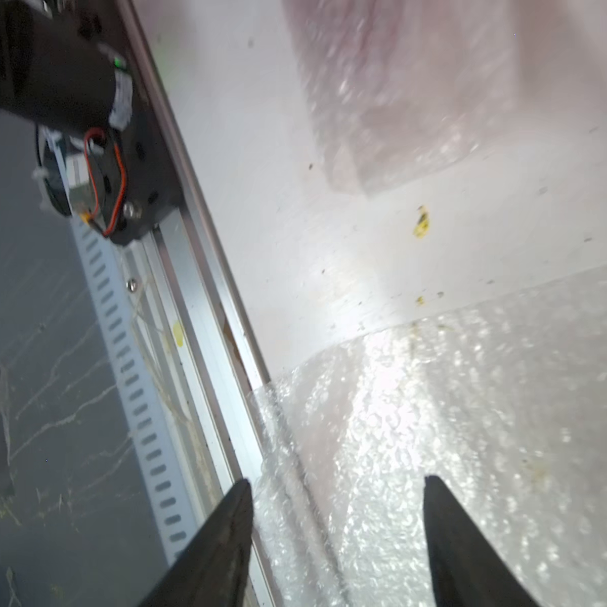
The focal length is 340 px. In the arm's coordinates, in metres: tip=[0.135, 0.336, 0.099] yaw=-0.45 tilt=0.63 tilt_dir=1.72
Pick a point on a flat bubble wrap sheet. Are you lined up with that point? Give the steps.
Flat bubble wrap sheet: pixel (527, 421)
Where the gripper would land if lowered vertically: (411, 415)
Gap right in the picture: about 0.055 m
Gap up in the picture: about 0.003 m
Picture right, in the arm's axes = (cos(yaw), sin(yaw)) = (cos(-0.45), sin(-0.45)) = (0.900, -0.435)
Picture up, in the arm's axes = (-sin(yaw), cos(yaw)) = (0.435, 0.900)
Move = gap right * picture right + gap up * picture up = 0.055 * (0.900, -0.435) + 0.003 * (0.435, 0.900) = (0.051, -0.021) m
New position = tip + move = (0.135, 0.336) + (0.051, -0.021) = (0.186, 0.315) m
Distance to move = sqrt(0.051^2 + (-0.021)^2) = 0.055 m
Lined up (within 0.02 m)? 0.055 >= 0.02, so no
